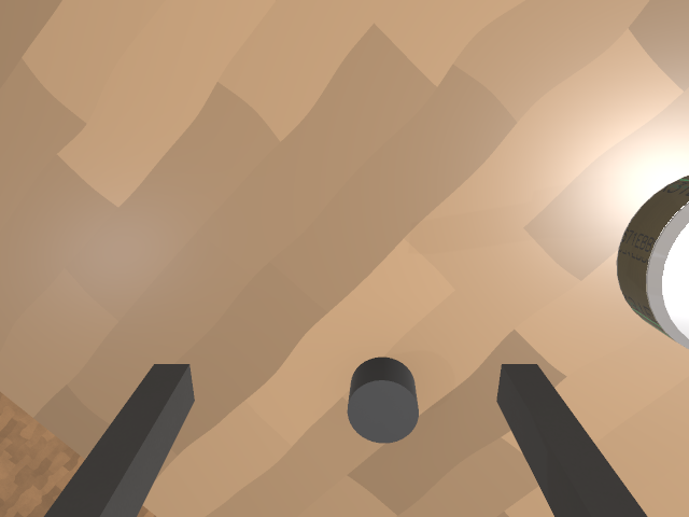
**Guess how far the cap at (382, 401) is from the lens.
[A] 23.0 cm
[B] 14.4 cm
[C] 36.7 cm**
[A]

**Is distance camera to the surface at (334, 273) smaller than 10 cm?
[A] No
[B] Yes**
[A]

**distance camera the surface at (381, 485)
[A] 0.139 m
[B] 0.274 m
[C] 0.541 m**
[B]

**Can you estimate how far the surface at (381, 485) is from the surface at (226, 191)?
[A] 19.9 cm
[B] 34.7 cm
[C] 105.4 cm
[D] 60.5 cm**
[A]

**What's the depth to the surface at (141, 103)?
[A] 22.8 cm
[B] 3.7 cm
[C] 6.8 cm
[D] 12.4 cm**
[A]

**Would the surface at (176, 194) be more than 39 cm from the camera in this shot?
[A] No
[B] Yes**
[A]

